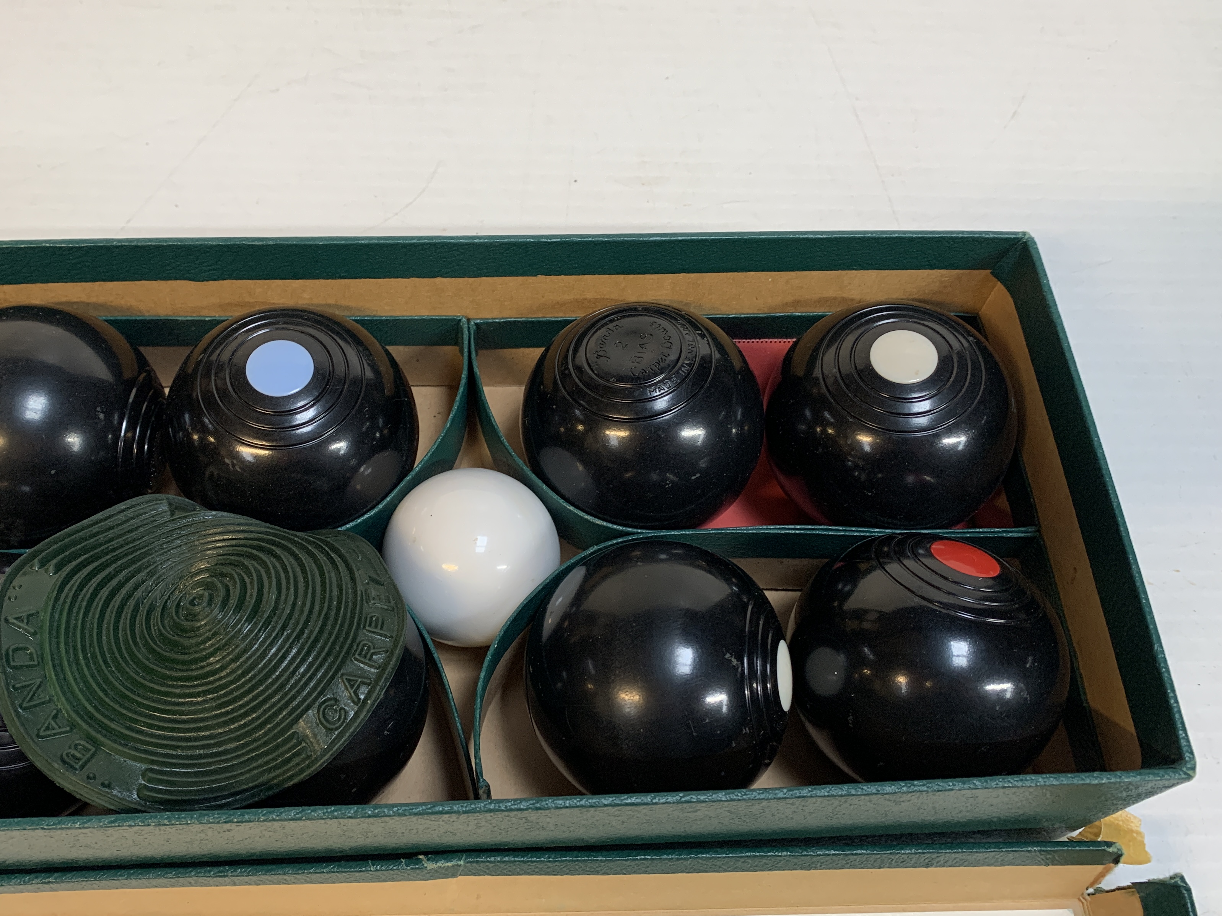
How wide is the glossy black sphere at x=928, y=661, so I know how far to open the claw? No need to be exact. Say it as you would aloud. Three inches
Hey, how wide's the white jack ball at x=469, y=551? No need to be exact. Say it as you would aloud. Two inches
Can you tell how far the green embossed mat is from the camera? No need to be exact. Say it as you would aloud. Fourteen inches
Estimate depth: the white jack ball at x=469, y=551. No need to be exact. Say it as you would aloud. Sixteen inches
